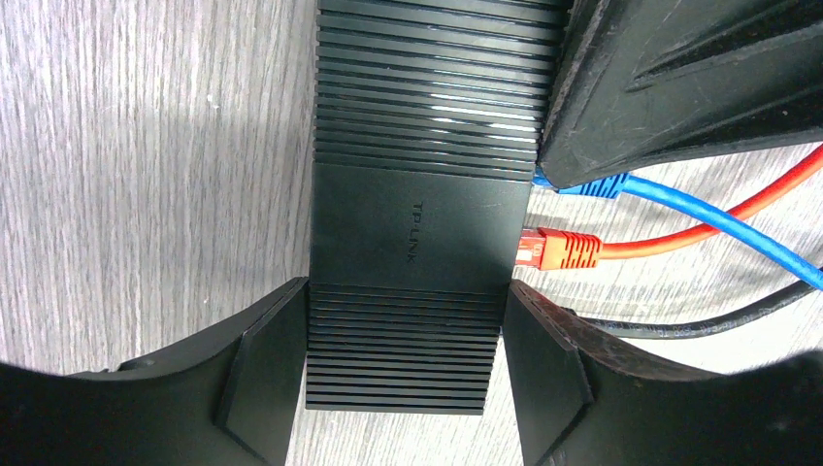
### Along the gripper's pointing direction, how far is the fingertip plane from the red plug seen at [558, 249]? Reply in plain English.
About 6 mm along the axis.

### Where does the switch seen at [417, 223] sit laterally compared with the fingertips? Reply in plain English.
Something like 5 mm right.

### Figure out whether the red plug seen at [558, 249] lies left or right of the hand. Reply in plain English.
Right, no doubt.

